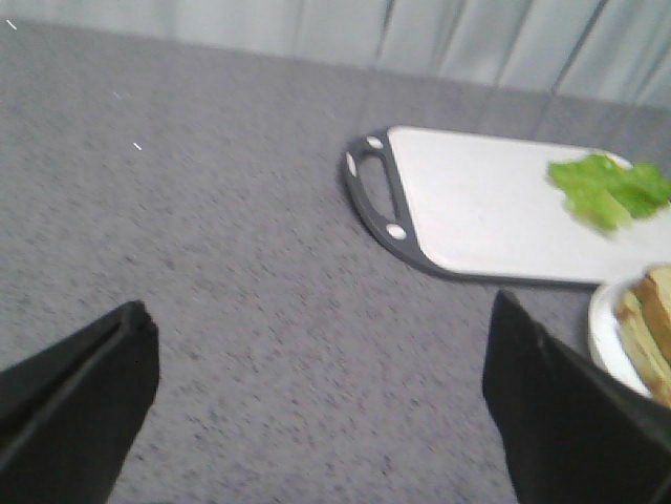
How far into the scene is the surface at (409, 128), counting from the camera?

0.598 meters

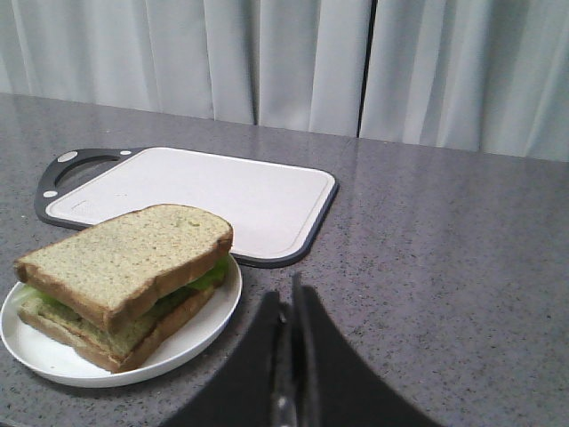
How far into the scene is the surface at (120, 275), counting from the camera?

0.302 meters

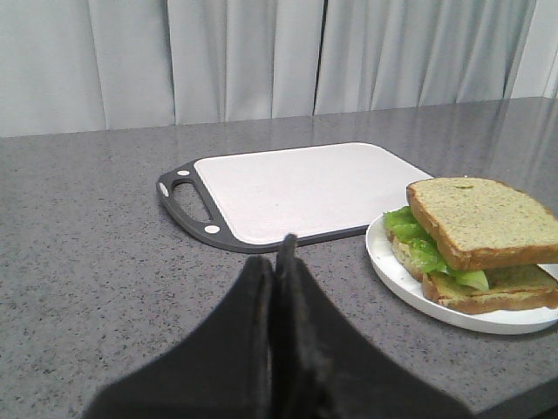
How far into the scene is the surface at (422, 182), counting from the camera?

0.438 meters

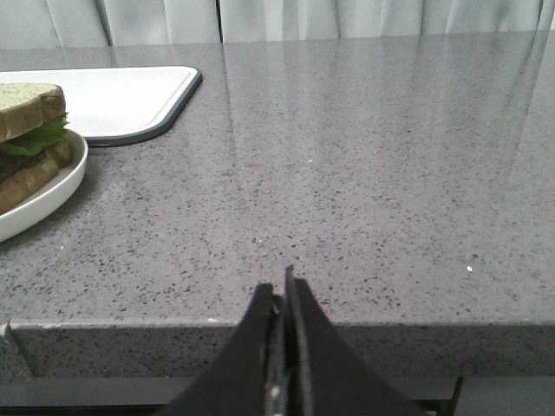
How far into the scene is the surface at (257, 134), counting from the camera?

0.385 meters

